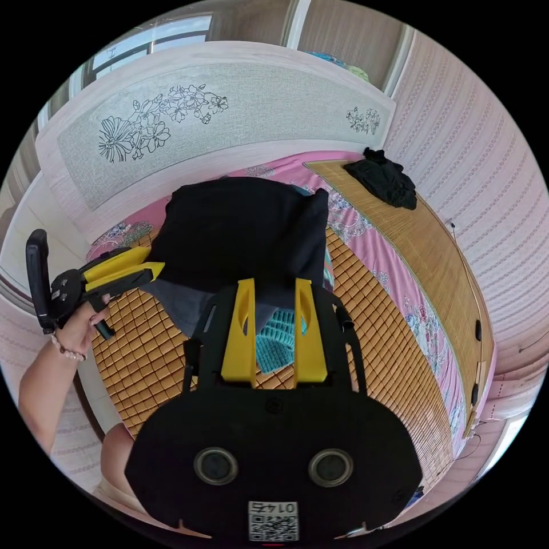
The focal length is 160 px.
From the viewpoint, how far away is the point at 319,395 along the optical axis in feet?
0.15
